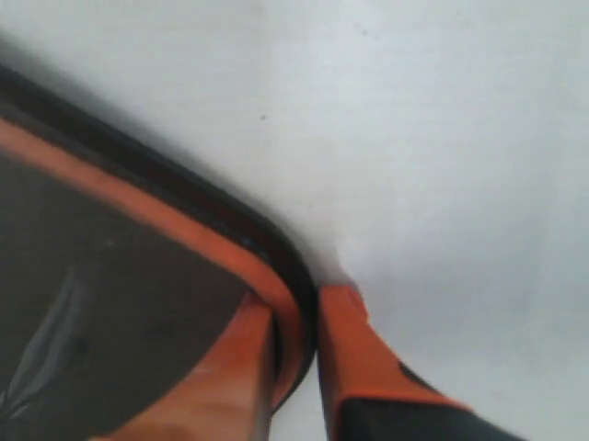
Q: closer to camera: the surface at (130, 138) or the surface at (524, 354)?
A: the surface at (130, 138)
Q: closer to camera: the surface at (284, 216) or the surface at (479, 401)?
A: the surface at (284, 216)
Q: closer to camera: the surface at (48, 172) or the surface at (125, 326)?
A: the surface at (48, 172)
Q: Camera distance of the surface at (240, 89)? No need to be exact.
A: 10 centimeters
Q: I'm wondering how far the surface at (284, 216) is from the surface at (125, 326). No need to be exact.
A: 5 centimeters
